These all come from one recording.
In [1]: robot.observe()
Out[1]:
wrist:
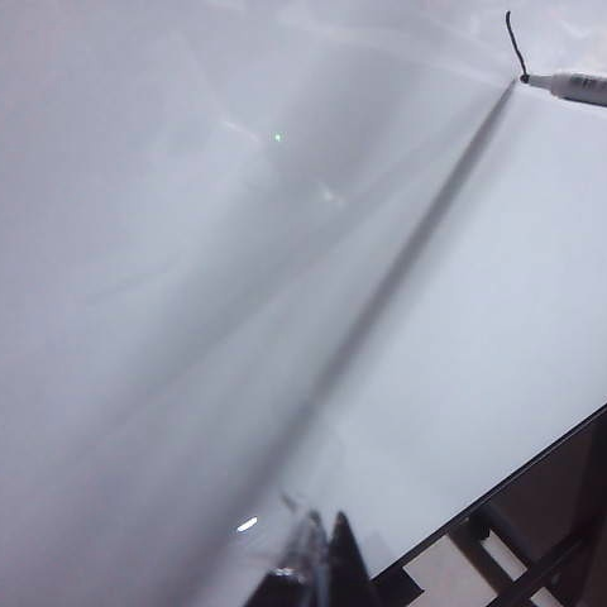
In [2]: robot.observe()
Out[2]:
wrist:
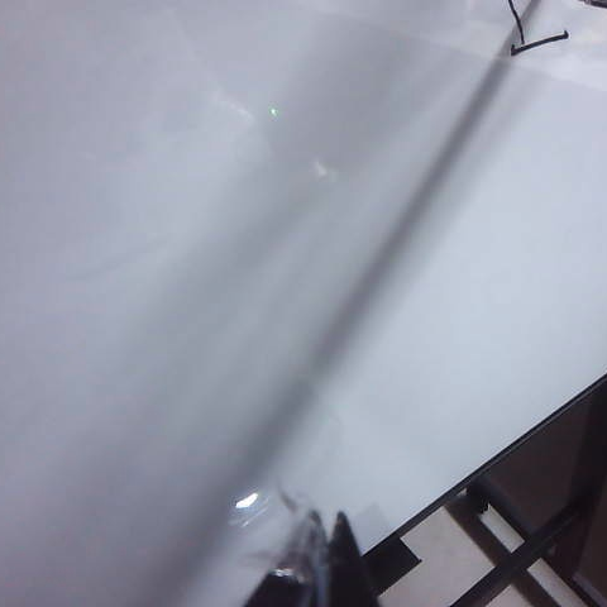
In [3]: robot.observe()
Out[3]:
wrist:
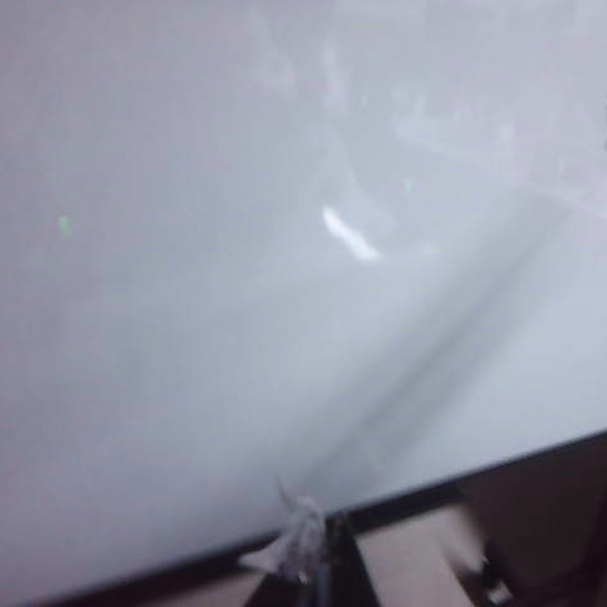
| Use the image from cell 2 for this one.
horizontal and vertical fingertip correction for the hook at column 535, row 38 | Right 92 millimeters, then up 54 millimeters. |
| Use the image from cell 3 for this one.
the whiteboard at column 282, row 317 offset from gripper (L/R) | Left 78 millimeters. |
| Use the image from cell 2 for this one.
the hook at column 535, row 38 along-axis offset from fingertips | 283 millimeters. |
